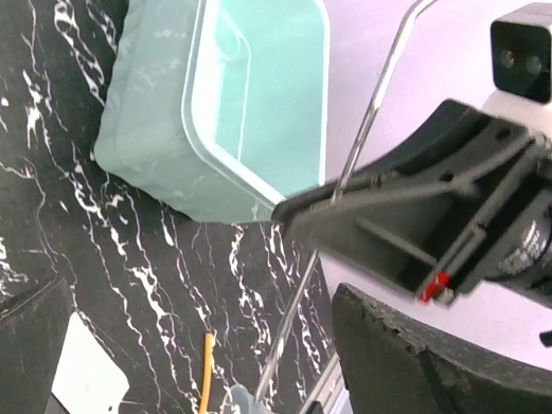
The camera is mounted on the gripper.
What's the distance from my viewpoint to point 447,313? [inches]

31.7 in

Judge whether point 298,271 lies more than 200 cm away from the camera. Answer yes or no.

No

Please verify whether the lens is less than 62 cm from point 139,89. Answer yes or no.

Yes

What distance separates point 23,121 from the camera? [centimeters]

34.9 cm

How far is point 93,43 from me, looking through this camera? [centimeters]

43.0 cm

